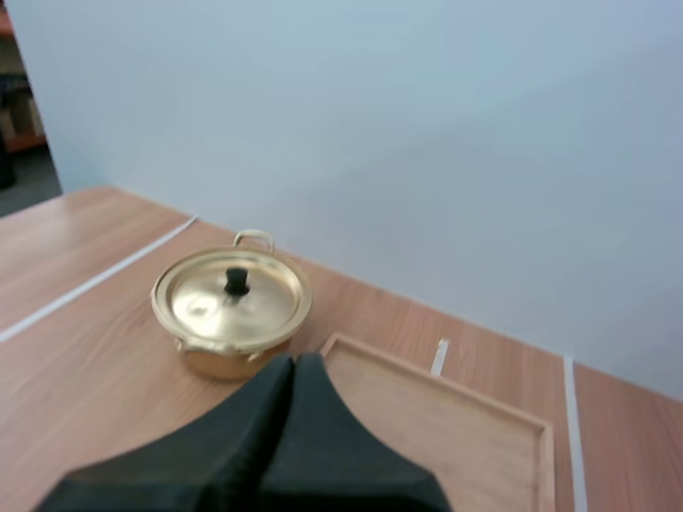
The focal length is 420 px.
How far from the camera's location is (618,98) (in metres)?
0.399

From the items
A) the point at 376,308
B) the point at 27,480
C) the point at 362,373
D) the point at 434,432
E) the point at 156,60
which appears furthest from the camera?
the point at 156,60

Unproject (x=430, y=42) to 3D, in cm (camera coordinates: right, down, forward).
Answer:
(9.1, -22.9, 43.2)

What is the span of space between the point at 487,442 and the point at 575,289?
21.8 cm

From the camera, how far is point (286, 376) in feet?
0.334

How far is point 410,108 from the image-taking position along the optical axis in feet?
1.531

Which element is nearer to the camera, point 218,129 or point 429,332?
point 429,332

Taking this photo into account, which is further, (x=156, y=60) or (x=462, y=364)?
(x=156, y=60)

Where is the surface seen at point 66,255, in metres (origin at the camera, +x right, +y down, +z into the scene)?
(-0.336, -0.005, 0.496)

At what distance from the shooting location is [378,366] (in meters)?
0.438

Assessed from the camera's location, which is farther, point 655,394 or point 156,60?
point 156,60

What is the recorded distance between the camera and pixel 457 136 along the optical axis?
46.1 centimetres

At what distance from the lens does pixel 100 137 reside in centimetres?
66.1

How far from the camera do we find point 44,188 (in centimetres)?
171.5

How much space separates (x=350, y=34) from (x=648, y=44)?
0.288m

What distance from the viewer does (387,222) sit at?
53.8 cm

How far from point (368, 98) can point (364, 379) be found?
0.314 m

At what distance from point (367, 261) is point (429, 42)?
279 millimetres

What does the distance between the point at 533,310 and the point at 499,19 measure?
33.2 centimetres

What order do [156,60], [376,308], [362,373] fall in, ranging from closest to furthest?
[362,373] → [376,308] → [156,60]

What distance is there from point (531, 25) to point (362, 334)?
1.186 feet

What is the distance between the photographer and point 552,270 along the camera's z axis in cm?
48.6

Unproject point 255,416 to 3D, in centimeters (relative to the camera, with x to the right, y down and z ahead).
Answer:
(-1.6, 2.9, 7.6)
